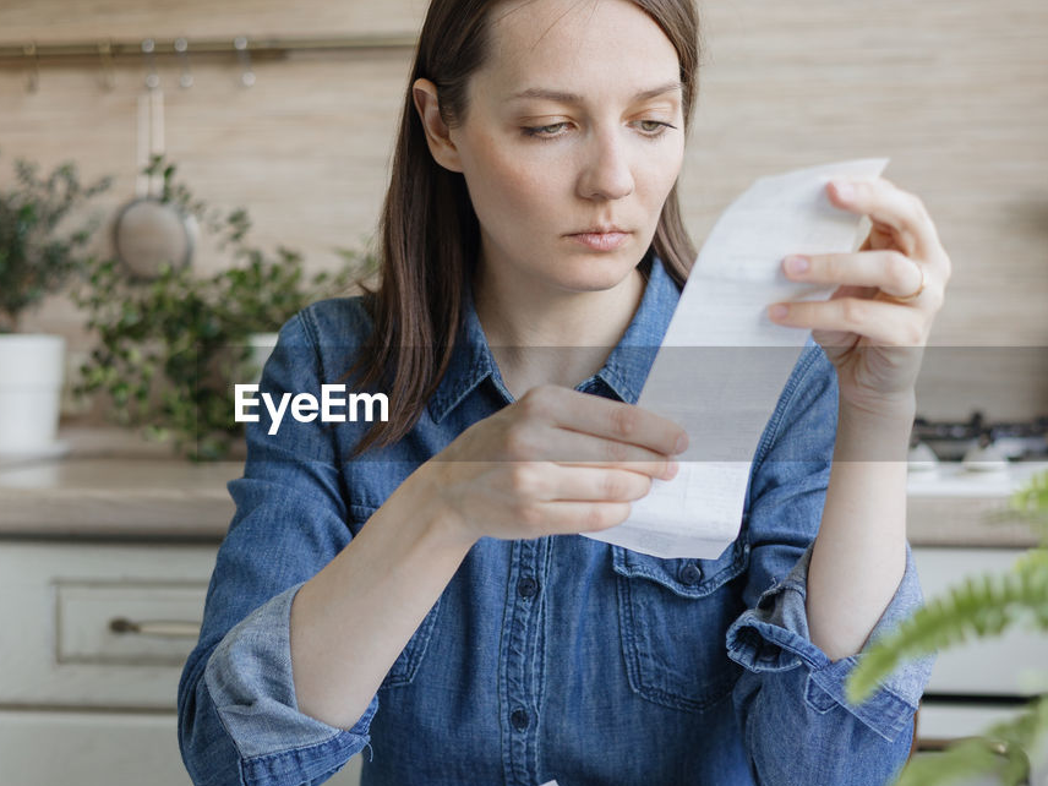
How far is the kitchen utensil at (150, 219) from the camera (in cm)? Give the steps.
Opposite edges: (155, 44), (120, 266)
Real size ≈ 33.9 cm
Size in the image = sqrt((155 - 120)^2 + (266 - 44)^2) = 225 px
Focal length ≈ 1370 px
Distance from the camera = focal length * real size / size in the image = 1370 * 33.9 / 225 = 206.4 cm
